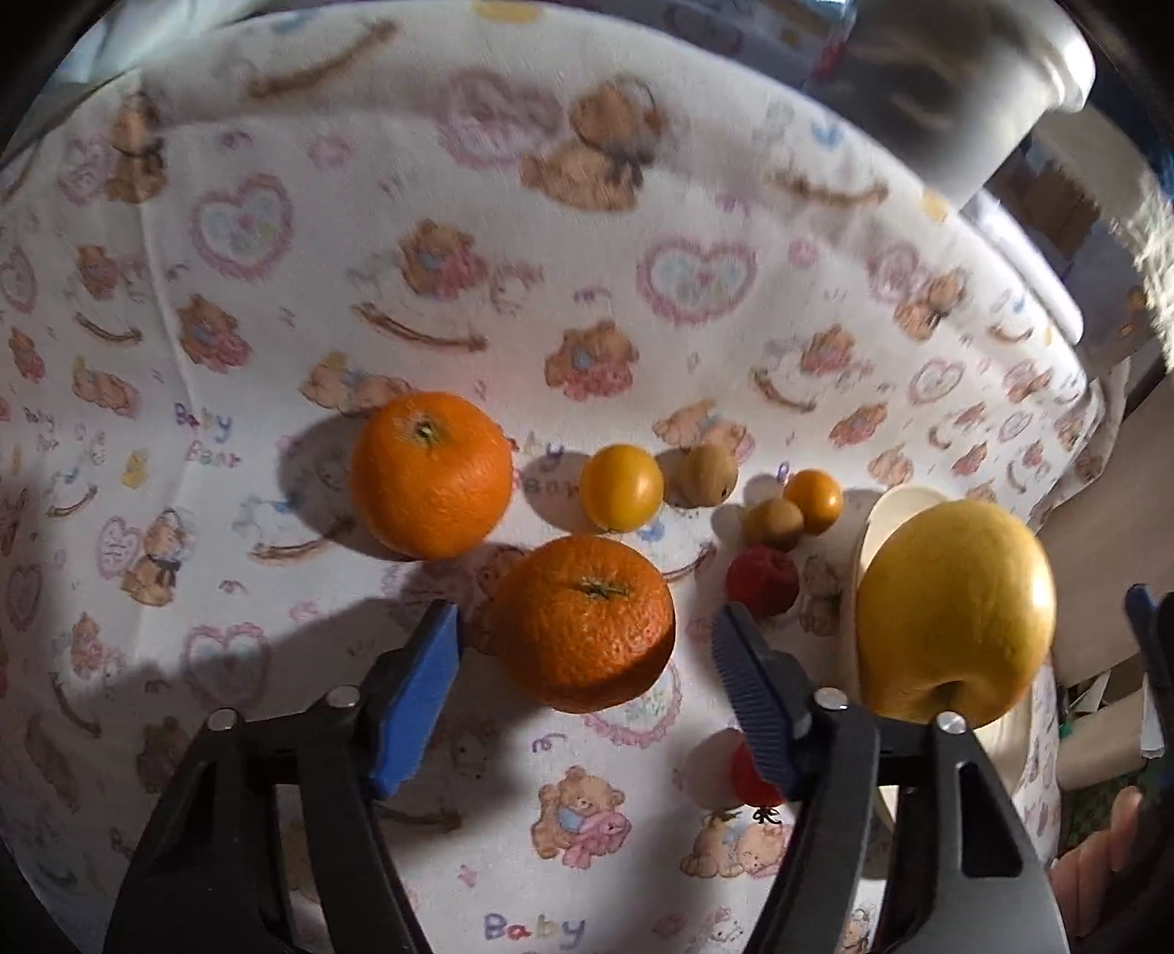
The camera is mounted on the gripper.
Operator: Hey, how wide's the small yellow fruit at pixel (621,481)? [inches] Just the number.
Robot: 1.1
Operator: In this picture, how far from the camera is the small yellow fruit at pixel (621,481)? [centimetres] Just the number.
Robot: 14.7
